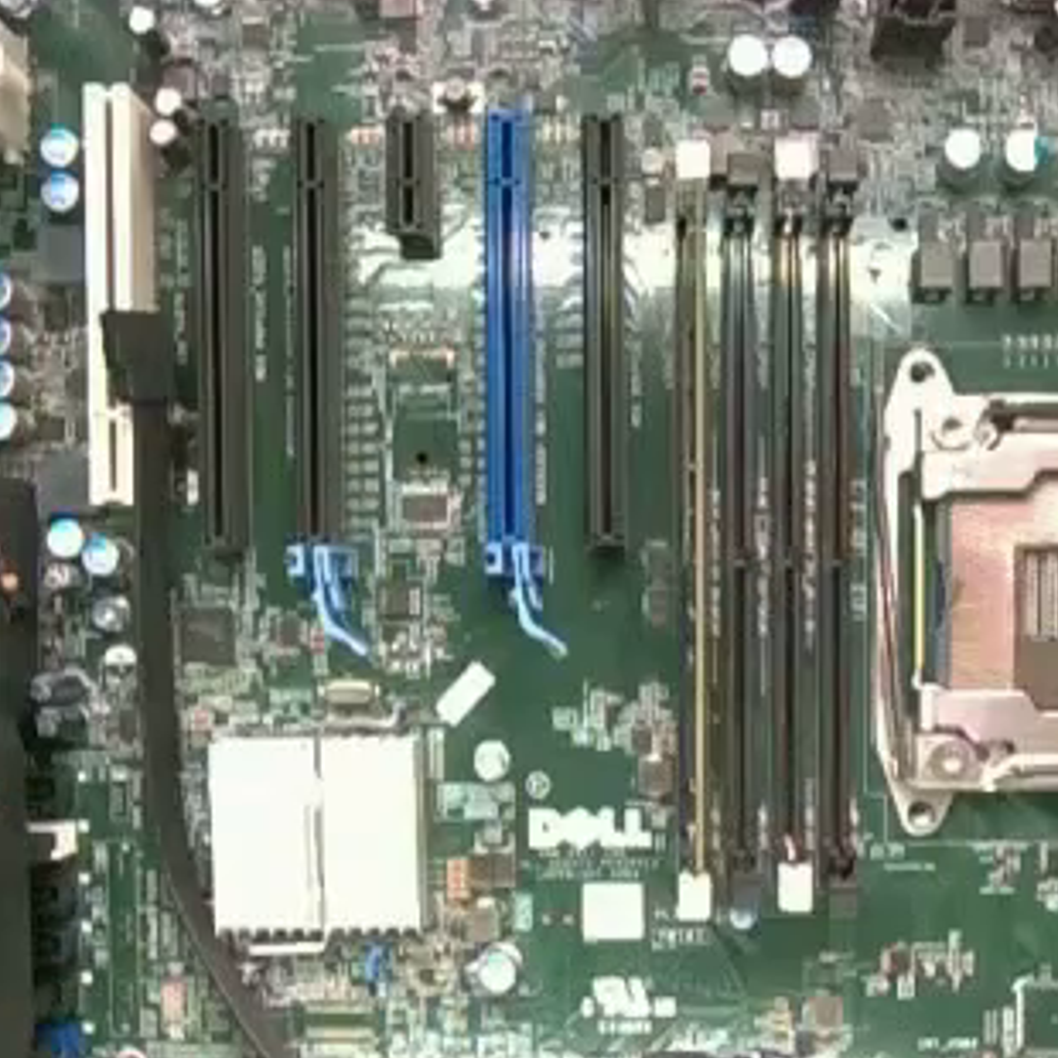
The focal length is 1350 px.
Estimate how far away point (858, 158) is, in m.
0.267
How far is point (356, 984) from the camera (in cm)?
29.4
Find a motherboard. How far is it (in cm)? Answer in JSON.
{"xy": [824, 517], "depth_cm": 28.7}
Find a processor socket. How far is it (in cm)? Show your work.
Position in the image: (1049, 581)
Opposite edges: (1052, 394), (1052, 790)
Size in the image = 790 - 394 = 396 px
Actual size ≈ 8.4 cm
Distance = focal length · actual size / size in the image = 1350 · 8.4 / 396 = 28.6 cm
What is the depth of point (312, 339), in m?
0.281
